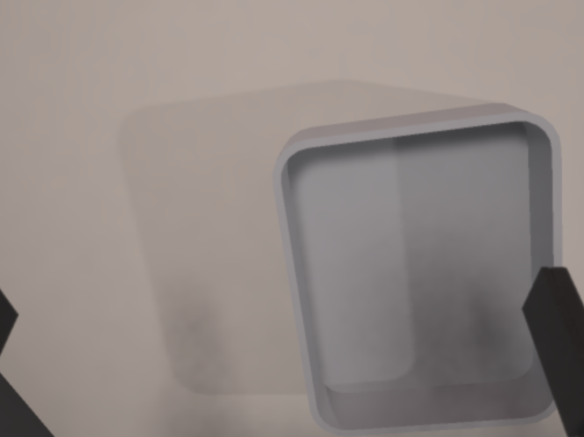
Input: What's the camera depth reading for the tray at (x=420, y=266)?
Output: Around 0.210 m.
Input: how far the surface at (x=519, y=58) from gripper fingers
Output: 0.137 m.
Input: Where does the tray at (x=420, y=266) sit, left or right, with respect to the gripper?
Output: For the tray at (x=420, y=266), it's right.
